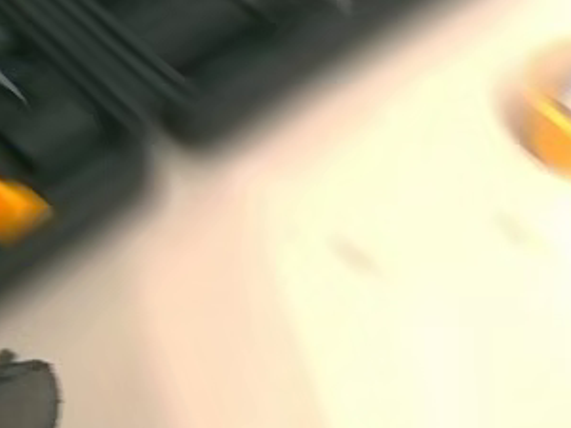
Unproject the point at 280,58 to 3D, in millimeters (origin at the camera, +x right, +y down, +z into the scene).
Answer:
(-2, -55, 275)

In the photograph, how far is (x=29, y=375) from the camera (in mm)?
88

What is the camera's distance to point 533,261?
247 mm

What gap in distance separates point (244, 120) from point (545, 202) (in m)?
0.110

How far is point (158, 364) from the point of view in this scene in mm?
227

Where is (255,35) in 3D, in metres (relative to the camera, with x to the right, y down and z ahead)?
(-0.011, -0.066, 0.288)

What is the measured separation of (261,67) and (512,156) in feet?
0.314

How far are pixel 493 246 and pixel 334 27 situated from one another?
10.1cm

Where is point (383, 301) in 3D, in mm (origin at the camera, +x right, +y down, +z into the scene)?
(31, 29, 238)

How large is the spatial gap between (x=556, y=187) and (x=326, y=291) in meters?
0.092

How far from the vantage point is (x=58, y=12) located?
28.1 cm

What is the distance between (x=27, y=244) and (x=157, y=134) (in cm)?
6.6

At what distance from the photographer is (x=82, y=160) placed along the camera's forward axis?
254mm

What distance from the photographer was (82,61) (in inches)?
10.45

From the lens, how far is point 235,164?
0.272m

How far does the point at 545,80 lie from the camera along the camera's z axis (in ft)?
0.910

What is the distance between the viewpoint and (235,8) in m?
0.294

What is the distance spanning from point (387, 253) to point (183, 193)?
2.92 inches
